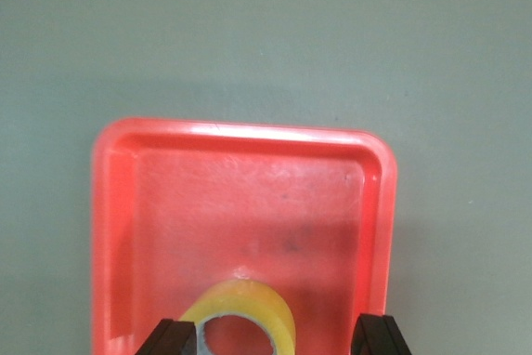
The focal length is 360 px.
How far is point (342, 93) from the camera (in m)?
0.33
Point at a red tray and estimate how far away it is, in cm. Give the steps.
Position in the image: (202, 203)
Endpoints: (93, 271), (385, 286)
Size in pixels = √((385 - 93)² + (286 - 271)²) = 292 px
Physical size ≈ 26.2 cm
Distance = focal length · physical size / size in pixels = 360 · 26.2 / 292 = 32.3 cm
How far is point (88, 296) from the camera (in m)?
0.35
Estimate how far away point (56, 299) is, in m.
0.35
